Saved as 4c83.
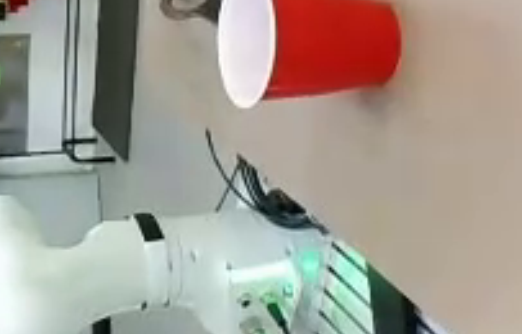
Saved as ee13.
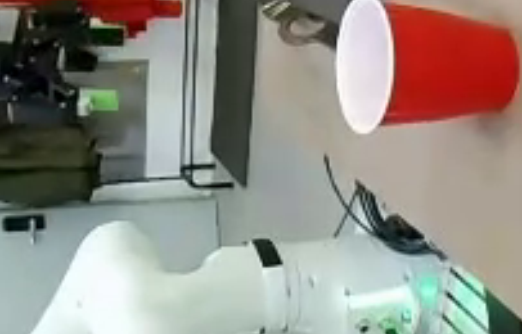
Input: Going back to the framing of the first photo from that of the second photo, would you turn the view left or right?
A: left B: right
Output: B: right
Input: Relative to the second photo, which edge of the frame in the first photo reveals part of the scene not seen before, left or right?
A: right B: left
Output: A: right
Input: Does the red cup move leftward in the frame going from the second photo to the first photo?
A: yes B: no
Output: A: yes
